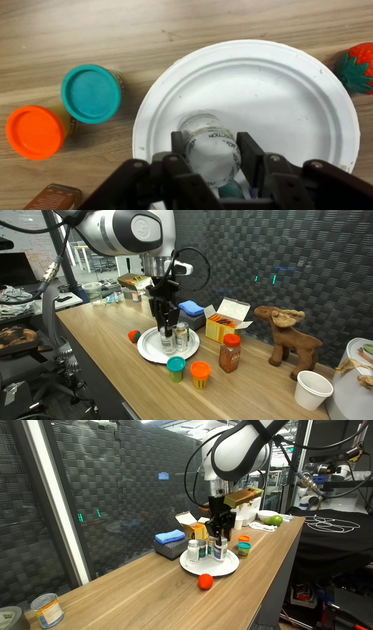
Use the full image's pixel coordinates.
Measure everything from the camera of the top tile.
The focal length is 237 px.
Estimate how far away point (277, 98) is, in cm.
23.7
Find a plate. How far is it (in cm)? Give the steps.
Pixel: (282, 106)
Edges: (144, 98), (355, 108)
Apparent span = √((355 - 144)² + (108 - 98)²) = 211 px
True span ≈ 19.4 cm
Distance = focal length × true span / apparent span = 237 × 19.4 / 211 = 21.8 cm
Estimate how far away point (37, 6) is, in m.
0.239
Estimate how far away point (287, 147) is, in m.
0.249
